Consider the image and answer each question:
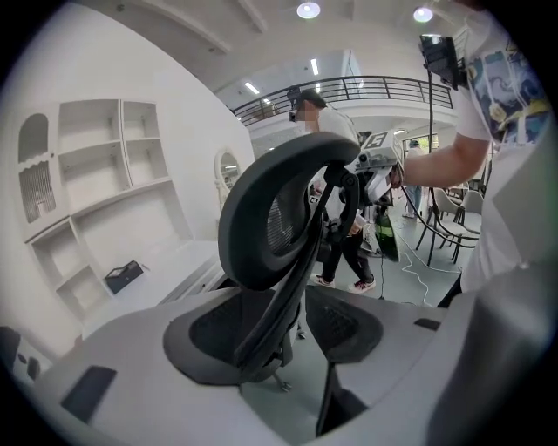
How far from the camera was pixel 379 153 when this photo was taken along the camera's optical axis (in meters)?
0.223

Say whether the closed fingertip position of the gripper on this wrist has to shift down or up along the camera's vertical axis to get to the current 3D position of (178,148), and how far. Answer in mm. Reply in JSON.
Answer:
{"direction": "up", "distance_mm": 809}

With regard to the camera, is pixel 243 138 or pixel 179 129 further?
pixel 243 138

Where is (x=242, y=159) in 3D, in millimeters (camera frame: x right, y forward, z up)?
(-627, 2199, 1134)

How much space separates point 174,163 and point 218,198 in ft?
2.227

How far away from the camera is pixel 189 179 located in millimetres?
1201

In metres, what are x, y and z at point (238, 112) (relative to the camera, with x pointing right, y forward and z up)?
(-1.594, 4.326, 4.486)

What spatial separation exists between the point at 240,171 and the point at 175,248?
1.613m

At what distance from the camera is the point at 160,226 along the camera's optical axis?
91.3 cm

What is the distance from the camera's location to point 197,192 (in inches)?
51.19

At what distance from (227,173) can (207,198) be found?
0.544 m

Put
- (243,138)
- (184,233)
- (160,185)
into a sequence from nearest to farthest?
1. (160,185)
2. (184,233)
3. (243,138)

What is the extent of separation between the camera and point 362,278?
1.103 m

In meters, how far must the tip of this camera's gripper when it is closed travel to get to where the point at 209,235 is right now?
1.559

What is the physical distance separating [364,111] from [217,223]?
487.5 cm

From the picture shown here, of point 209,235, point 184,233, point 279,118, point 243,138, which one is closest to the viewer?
point 184,233

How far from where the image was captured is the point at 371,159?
0.238 metres

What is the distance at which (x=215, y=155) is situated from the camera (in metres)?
1.567

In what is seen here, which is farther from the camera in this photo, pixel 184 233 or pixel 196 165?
pixel 196 165

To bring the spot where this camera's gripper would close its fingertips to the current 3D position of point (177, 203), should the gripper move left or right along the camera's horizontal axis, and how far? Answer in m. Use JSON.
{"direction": "left", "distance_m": 0.815}

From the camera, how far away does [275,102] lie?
3.851m

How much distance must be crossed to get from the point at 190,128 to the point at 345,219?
5.941 ft

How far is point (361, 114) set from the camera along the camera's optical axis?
2.870 m

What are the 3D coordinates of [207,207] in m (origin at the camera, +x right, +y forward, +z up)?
(-0.825, 1.429, 0.175)

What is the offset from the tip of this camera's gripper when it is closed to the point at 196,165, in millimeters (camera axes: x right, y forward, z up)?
(-922, 1173, 695)

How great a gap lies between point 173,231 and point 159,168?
557mm
